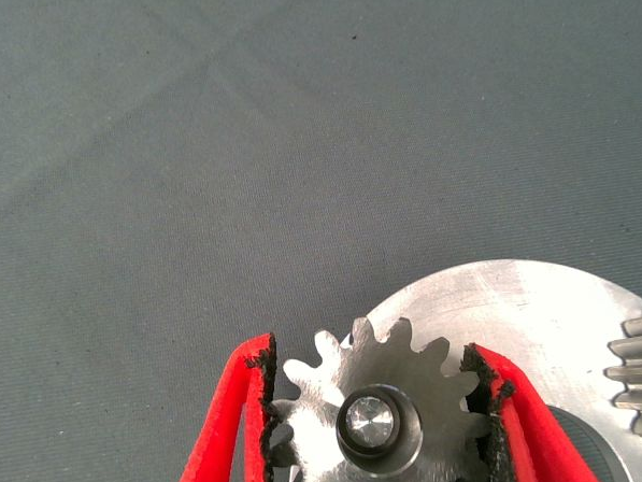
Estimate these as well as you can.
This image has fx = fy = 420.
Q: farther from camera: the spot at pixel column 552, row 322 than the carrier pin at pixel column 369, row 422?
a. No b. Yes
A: b
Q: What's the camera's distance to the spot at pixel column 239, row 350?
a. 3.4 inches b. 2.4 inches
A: a
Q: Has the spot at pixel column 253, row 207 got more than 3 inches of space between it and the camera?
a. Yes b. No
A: a
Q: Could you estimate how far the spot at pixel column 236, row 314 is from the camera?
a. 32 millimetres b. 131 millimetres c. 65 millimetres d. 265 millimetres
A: b
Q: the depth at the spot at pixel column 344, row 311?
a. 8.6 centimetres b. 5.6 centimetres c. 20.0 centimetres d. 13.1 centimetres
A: d
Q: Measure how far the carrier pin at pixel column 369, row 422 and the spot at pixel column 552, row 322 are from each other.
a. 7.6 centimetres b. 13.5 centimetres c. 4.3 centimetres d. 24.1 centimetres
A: a
